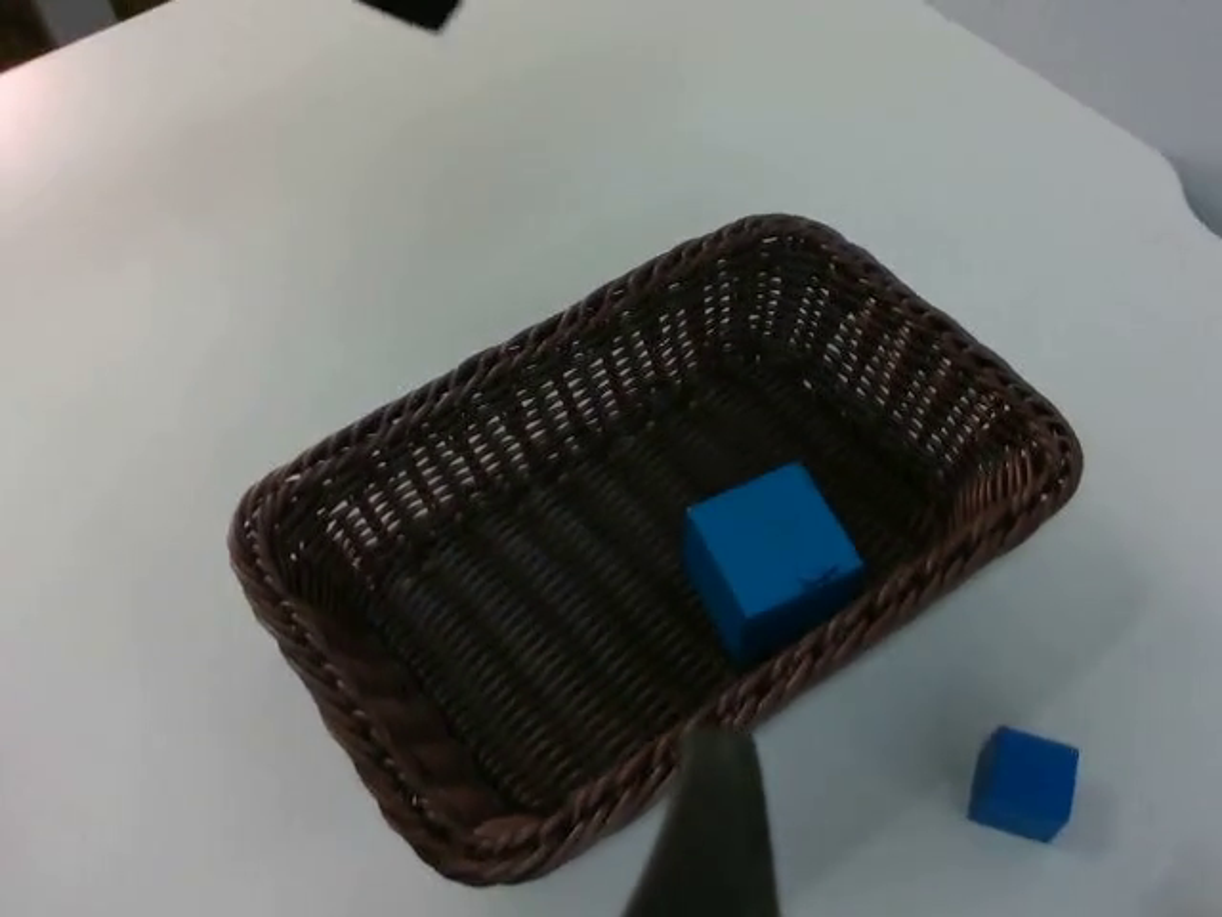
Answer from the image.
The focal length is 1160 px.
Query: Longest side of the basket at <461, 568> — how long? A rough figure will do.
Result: The length of the basket at <461, 568> is about 29 cm.
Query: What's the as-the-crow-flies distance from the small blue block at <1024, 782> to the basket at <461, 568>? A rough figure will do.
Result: A string stretched from the small blue block at <1024, 782> to the basket at <461, 568> would measure 23 cm.
